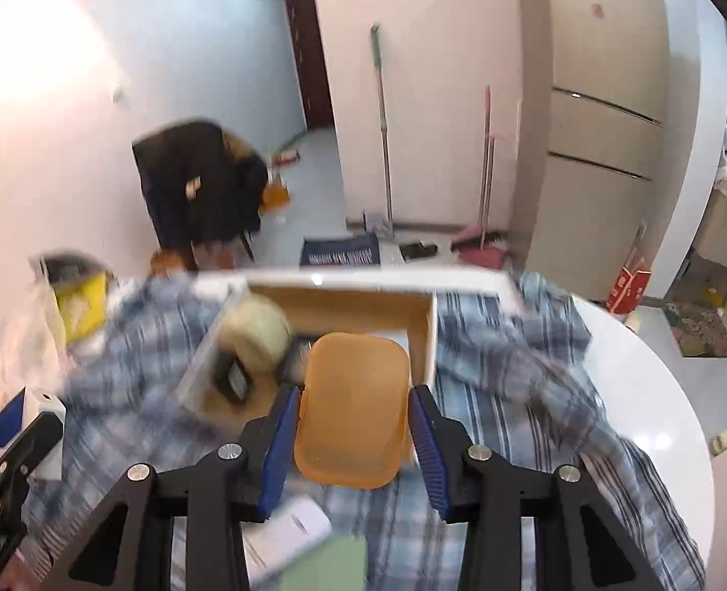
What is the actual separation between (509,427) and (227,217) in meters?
1.456

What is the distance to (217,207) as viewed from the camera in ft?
4.341

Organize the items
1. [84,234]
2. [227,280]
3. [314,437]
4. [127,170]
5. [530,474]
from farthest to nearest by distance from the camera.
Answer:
[127,170], [84,234], [227,280], [314,437], [530,474]

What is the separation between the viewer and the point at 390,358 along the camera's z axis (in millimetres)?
119

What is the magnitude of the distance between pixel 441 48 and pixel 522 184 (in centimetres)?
74.5

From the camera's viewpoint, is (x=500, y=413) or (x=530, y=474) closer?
(x=530, y=474)

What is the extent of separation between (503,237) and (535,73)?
3.116 feet

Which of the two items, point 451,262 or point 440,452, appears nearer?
point 440,452

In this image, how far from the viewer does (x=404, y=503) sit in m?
0.226

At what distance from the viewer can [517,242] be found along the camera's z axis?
1413 millimetres

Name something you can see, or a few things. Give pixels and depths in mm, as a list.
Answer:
- wooden box (351,302): 373 mm

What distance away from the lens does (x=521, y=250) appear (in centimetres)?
133.1

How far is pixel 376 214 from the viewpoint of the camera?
1780 millimetres

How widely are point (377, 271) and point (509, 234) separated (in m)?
1.410

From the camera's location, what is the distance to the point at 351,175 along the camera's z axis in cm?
164.3

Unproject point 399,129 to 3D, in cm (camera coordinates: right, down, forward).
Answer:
(18.3, -82.8, 141.2)

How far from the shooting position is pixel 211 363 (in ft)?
1.049

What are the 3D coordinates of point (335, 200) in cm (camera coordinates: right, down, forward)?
(-20.3, -69.3, 222.3)
